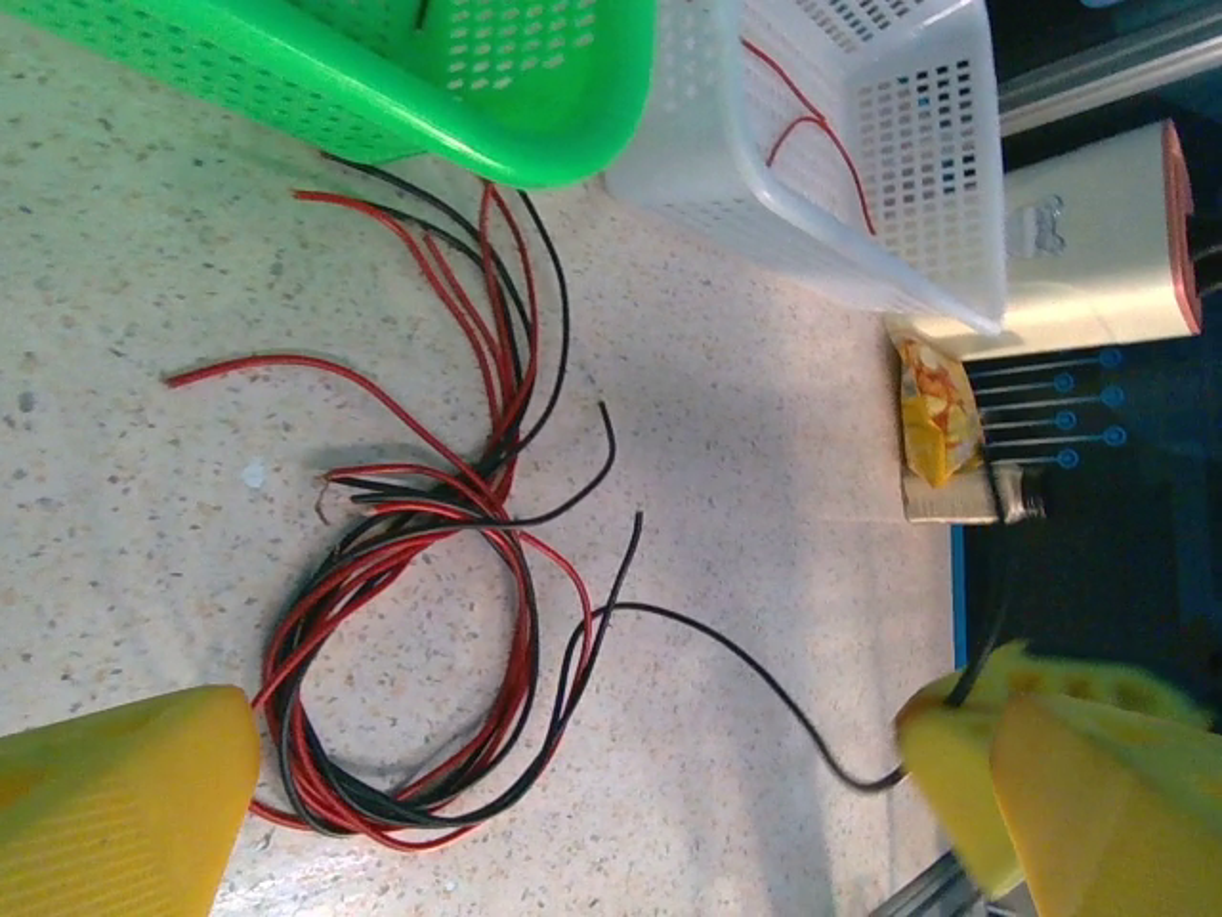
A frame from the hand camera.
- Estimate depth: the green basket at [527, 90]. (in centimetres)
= 26.2
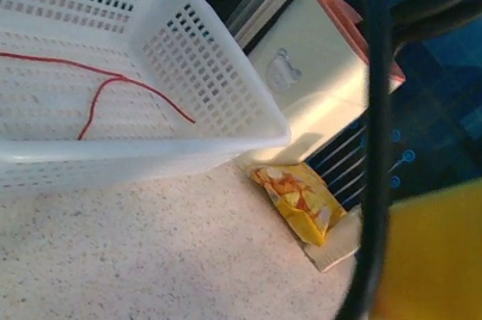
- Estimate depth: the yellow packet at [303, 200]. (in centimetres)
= 56.1
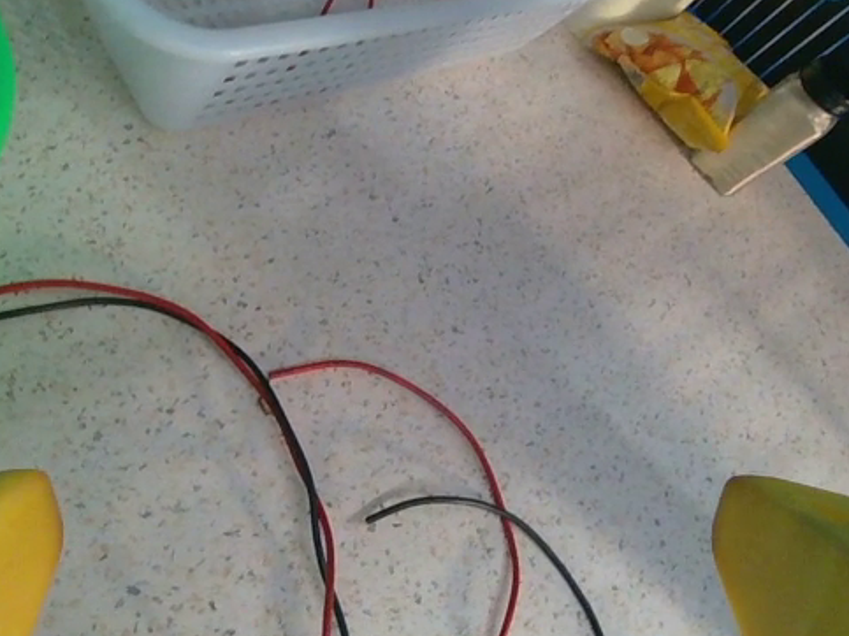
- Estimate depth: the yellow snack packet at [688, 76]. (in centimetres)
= 48.5
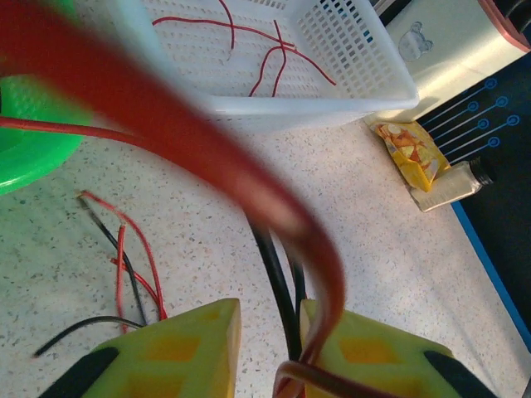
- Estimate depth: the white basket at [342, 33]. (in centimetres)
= 44.8
